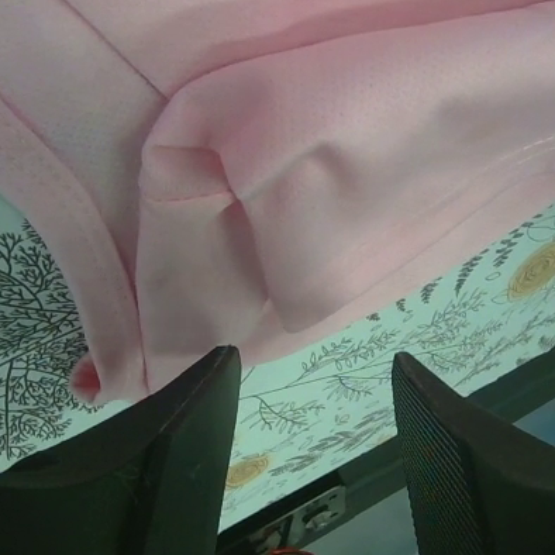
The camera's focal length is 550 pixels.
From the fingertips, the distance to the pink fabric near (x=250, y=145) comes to 68 mm.
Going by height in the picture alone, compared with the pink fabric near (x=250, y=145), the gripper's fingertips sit lower.
